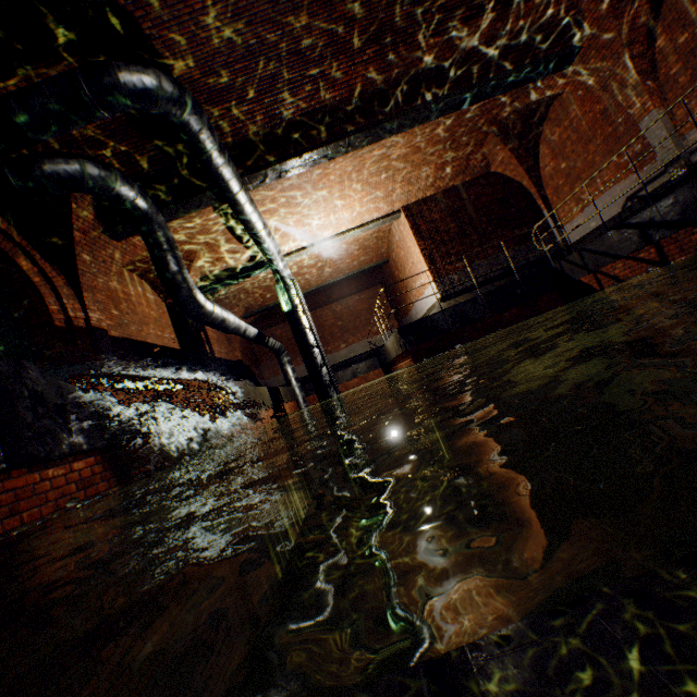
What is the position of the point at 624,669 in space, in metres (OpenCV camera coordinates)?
(3.25, 3.77, 4.10)

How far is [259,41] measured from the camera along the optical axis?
19.1ft

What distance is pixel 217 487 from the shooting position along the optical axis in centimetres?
617

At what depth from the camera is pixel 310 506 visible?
11.5 meters

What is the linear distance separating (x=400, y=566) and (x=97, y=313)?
29.3 feet

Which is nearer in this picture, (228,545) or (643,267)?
(228,545)

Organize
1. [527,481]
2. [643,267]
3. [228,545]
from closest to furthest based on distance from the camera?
[228,545] < [643,267] < [527,481]

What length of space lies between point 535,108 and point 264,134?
881cm

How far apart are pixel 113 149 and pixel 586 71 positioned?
1110 centimetres

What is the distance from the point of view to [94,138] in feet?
20.7

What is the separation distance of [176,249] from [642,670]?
986 centimetres

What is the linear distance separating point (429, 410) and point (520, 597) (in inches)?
210

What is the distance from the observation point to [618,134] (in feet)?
30.8

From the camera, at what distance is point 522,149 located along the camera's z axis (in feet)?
39.7

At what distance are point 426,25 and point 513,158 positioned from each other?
23.0 feet

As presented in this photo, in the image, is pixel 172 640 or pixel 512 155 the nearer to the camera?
pixel 172 640

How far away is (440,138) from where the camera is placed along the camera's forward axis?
34.2ft

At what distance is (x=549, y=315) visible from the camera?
10297mm

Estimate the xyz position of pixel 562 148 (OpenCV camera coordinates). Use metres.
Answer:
(6.93, -6.47, 11.29)

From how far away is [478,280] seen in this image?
12.7 metres

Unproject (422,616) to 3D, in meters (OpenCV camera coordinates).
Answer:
(1.26, 4.59, 5.96)

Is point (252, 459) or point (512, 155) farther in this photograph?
point (512, 155)

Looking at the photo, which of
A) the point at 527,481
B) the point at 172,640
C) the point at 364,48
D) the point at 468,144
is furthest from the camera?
the point at 468,144
